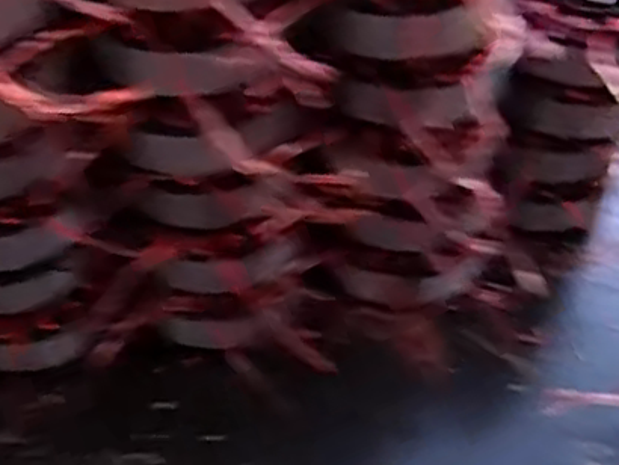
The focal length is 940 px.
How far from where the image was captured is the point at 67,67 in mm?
365

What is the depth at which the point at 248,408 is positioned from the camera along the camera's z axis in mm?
456

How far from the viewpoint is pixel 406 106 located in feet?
1.353

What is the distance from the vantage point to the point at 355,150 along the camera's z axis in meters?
0.433

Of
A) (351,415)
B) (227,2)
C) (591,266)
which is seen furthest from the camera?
(591,266)

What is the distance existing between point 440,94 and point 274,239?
0.344 ft

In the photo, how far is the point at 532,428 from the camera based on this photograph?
47.5cm

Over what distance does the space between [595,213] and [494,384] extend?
13.0 cm

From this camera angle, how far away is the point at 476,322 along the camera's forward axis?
496 mm

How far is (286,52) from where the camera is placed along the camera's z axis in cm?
33.7

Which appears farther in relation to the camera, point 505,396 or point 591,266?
point 591,266

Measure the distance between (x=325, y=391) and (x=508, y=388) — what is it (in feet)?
0.304

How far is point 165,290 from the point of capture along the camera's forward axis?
0.447 meters

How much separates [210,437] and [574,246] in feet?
0.775

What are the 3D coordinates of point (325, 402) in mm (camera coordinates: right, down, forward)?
(7, 85, 471)

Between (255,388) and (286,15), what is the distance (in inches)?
7.05

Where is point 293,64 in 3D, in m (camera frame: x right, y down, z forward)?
(-0.006, -0.059, 0.336)

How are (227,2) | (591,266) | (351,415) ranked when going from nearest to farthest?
(227,2), (351,415), (591,266)

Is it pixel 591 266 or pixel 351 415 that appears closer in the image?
pixel 351 415

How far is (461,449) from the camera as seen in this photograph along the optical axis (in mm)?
463

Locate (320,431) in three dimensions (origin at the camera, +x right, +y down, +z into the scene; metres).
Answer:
(0.005, 0.097, 0.458)

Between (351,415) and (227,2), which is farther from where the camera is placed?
(351,415)
